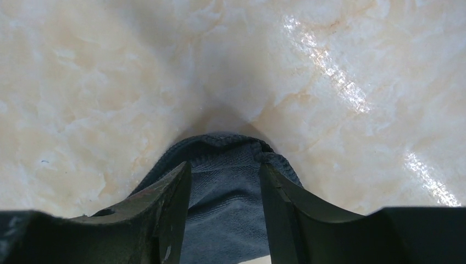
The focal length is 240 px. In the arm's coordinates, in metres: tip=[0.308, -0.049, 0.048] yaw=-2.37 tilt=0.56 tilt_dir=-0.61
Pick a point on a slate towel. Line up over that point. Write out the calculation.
Slate towel: at (225, 233)
Where the gripper would land: (230, 156)
Gap right in the picture ~ -0.005 m
Gap up in the picture ~ -0.080 m
Picture right, in the arm's axes = (cos(yaw), sin(yaw)) = (cos(-2.37), sin(-2.37)) = (-0.717, -0.697)
Picture up, in the arm's axes = (-sin(yaw), cos(yaw)) = (0.697, -0.717)
Move = gap right * picture right + gap up * picture up = -0.005 * (-0.717, -0.697) + (-0.080) * (0.697, -0.717) = (-0.052, 0.061) m
Goal = tip + move = (0.308, -0.049) + (-0.052, 0.061) = (0.256, 0.012) m
Length of the move = sqrt((-0.052)**2 + 0.061**2) = 0.080 m
Lined up before moving (within 0.02 m)? 0.080 >= 0.02, so no
